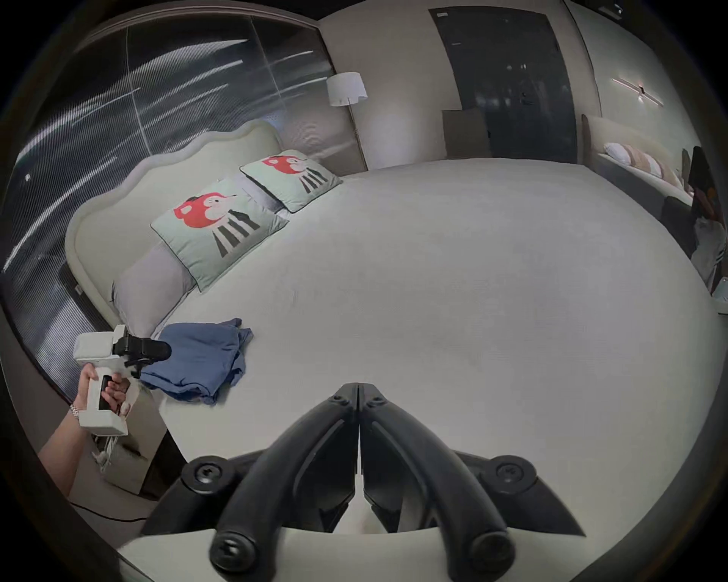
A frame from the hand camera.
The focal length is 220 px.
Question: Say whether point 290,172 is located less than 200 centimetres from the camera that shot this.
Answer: Yes

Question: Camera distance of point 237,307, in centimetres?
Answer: 43.1 centimetres

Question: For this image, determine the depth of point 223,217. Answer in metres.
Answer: 0.624 metres

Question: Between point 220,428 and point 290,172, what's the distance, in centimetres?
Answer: 106.6 centimetres

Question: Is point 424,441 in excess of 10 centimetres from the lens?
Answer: No

